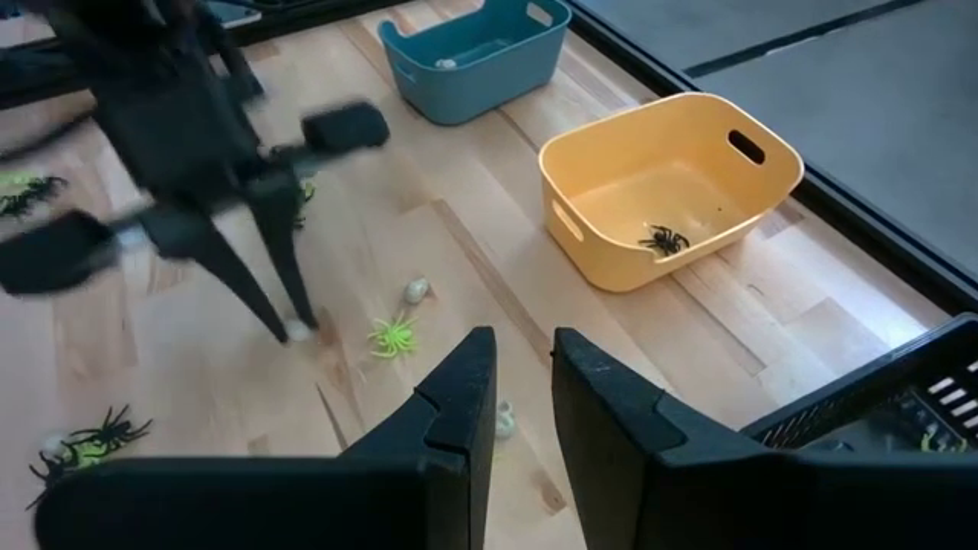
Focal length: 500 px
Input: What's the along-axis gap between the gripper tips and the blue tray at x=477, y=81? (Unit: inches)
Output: 12.7 in
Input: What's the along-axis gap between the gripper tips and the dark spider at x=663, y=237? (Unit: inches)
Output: 9.1 in
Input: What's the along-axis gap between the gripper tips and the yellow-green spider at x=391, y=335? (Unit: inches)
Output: 6.8 in
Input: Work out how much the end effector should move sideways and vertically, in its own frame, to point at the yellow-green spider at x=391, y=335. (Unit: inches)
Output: left by 2.7 in, down by 3.4 in
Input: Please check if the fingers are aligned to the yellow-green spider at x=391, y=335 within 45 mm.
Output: nope
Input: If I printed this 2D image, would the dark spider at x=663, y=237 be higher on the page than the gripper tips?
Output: yep
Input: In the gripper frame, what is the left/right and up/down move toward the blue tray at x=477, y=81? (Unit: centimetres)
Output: left by 1.8 cm, up by 5.7 cm
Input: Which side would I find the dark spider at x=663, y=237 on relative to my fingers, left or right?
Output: right
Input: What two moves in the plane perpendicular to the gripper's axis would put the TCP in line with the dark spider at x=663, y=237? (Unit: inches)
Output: right by 4.4 in, down by 1.7 in
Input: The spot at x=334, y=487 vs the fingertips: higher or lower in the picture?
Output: lower
